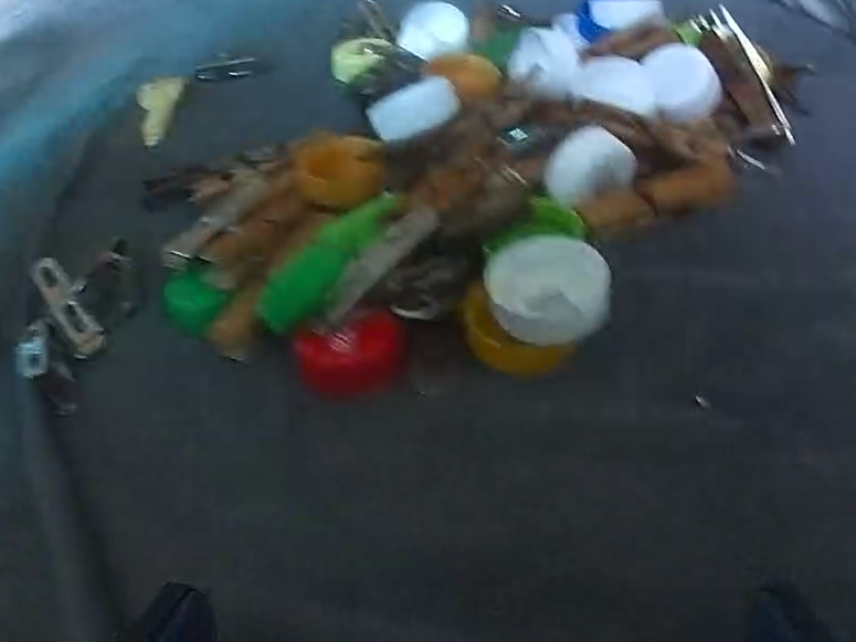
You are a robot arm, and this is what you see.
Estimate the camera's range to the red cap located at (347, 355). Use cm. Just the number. 17.4
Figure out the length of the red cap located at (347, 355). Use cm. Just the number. 3.0
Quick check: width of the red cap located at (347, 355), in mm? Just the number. 19
